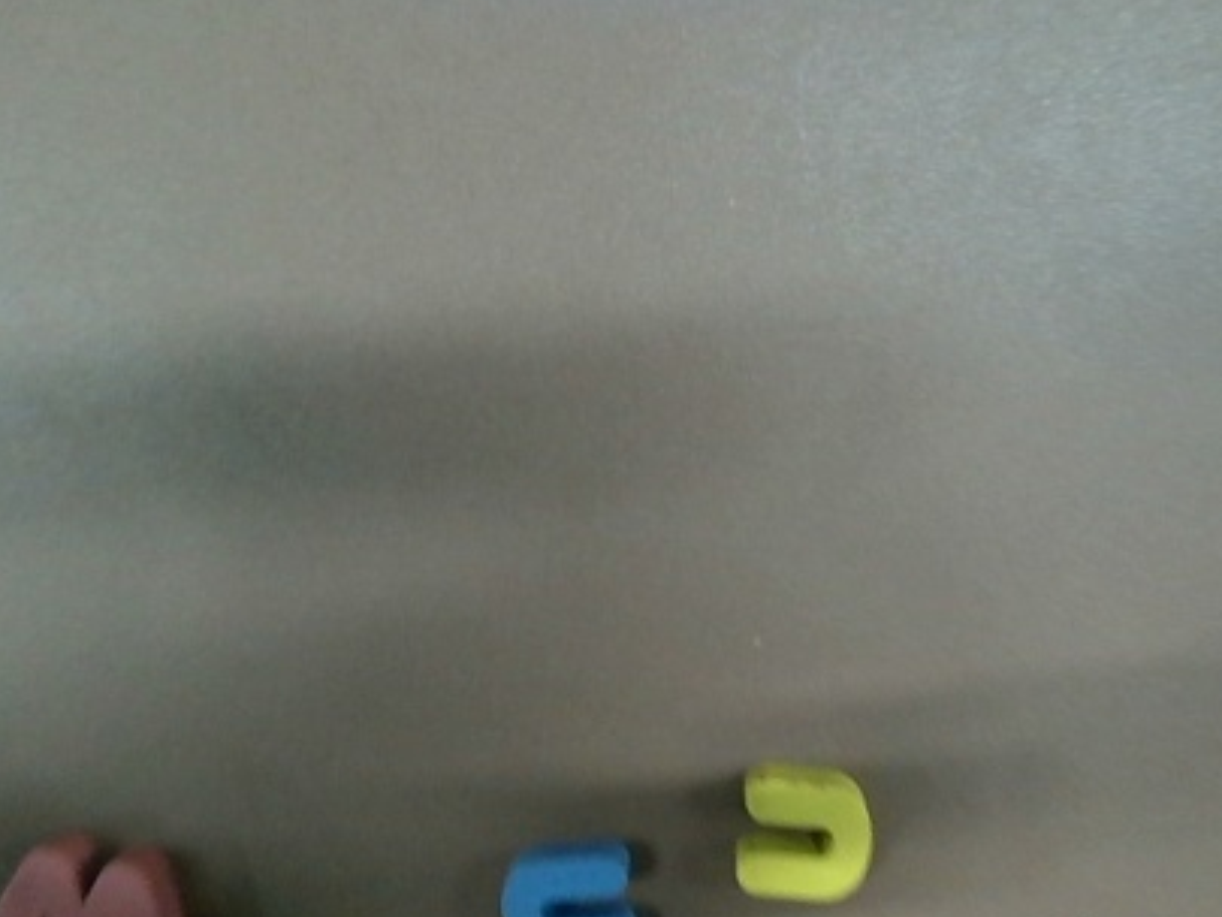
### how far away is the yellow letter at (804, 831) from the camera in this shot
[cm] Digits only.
22.5

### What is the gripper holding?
The gripper isn't visibly holding anything.

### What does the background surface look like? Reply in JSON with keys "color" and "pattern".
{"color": "grey", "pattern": "plain"}

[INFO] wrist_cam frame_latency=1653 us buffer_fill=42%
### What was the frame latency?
1653 us

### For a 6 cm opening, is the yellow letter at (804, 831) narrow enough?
yes

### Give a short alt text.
Colorful chunky shapes along the bottom edge

